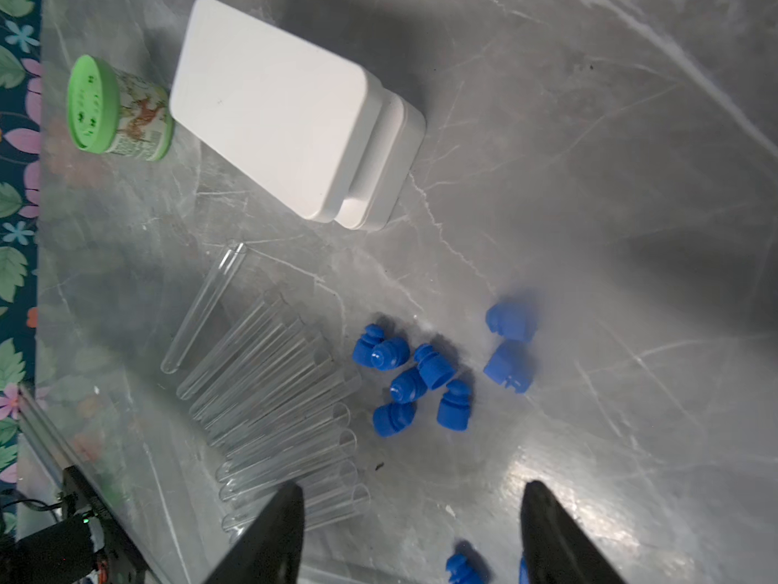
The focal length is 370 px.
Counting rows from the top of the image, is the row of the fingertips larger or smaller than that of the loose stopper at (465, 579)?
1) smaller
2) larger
1)
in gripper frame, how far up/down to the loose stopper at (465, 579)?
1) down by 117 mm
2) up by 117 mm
1)
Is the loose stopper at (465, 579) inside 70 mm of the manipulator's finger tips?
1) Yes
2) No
2)
